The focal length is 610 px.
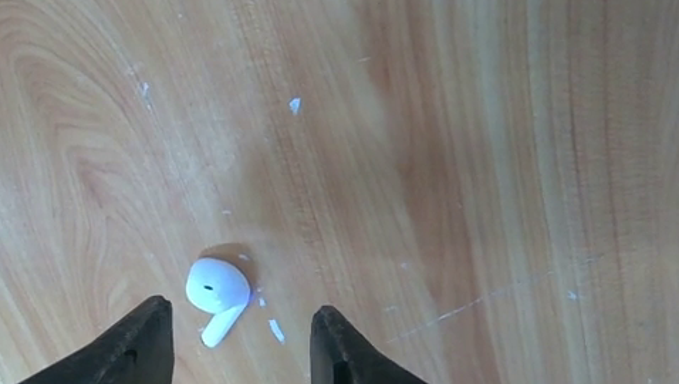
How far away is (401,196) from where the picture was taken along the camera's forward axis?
163 millimetres

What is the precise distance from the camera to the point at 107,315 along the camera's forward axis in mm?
189

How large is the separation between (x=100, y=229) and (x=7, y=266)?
3.9 centimetres

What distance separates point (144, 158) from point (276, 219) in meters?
0.041

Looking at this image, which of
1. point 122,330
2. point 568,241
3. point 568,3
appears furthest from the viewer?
point 568,241

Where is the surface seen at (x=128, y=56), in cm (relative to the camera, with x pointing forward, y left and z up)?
(15.6, 5.5, 3.5)

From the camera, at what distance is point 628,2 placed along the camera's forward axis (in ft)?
0.463

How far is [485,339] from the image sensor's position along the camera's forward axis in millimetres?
178

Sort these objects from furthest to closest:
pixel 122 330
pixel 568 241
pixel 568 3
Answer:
1. pixel 568 241
2. pixel 568 3
3. pixel 122 330

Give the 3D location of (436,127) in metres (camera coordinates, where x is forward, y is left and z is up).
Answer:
(0.155, -0.023, 0.016)

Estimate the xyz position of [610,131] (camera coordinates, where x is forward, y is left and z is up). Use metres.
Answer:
(0.152, -0.062, 0.014)

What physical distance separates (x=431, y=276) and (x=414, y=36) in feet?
0.211

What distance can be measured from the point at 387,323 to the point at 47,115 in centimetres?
11.4

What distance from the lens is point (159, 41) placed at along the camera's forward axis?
0.153 meters

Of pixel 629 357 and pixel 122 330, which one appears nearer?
pixel 122 330

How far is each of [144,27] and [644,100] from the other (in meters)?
0.120

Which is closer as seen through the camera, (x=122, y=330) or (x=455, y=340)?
(x=122, y=330)

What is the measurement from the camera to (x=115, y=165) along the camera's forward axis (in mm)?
168

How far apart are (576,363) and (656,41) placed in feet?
0.287

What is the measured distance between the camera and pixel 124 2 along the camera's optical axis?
150 millimetres

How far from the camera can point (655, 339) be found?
0.172 meters

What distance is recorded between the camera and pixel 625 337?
0.173 metres
